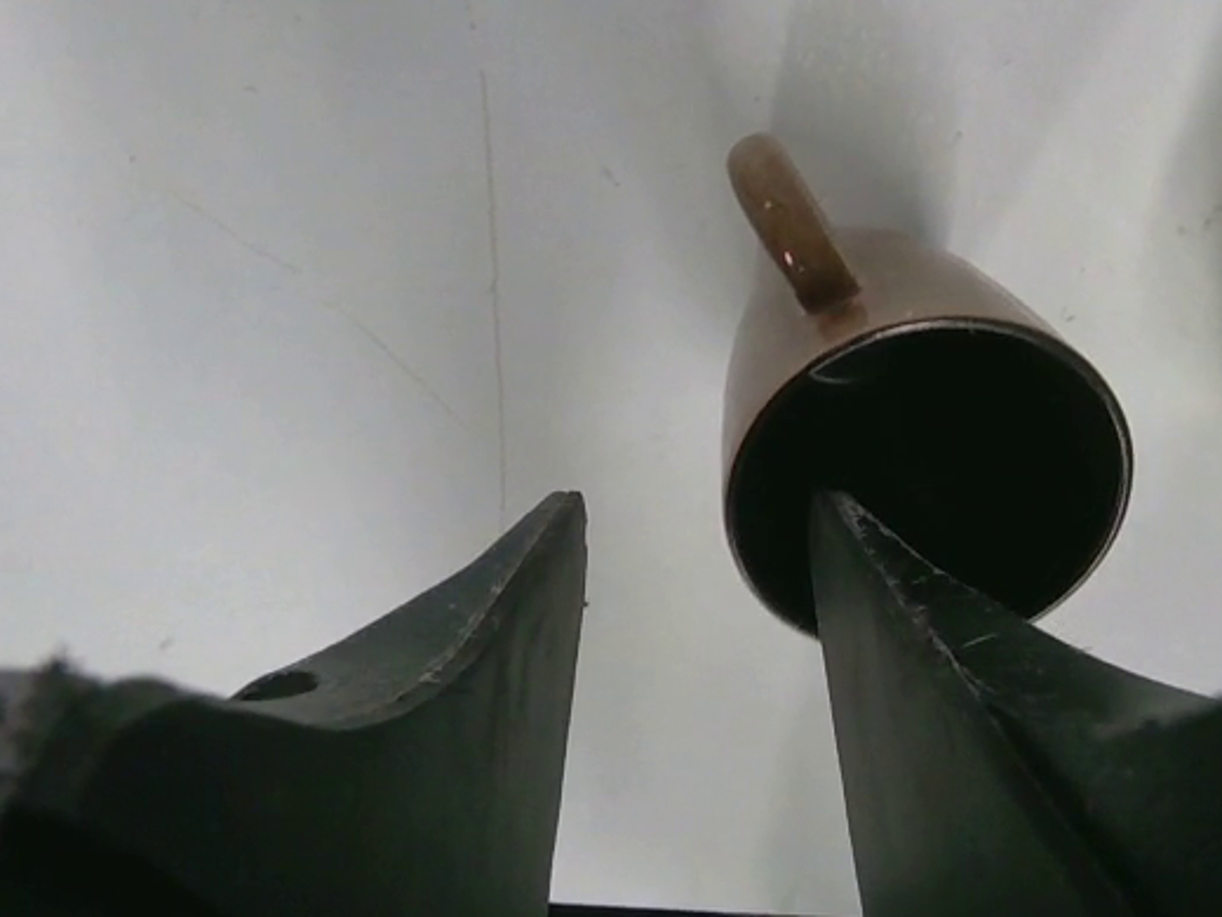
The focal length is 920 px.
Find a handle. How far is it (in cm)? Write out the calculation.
Position in the image: (783, 212)
Endpoints: (762, 239), (819, 207)
Size in pixels = sqrt((819 - 762)^2 + (239 - 207)^2) = 65 px
True size ≈ 1.0 cm
Distance = focal length * true size / size in pixels = 920 * 1.0 / 65 = 14.2 cm
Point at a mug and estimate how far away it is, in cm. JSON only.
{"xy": [894, 382], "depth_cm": 20.6}
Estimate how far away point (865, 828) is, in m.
0.104
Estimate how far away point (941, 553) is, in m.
0.179
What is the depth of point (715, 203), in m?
0.212
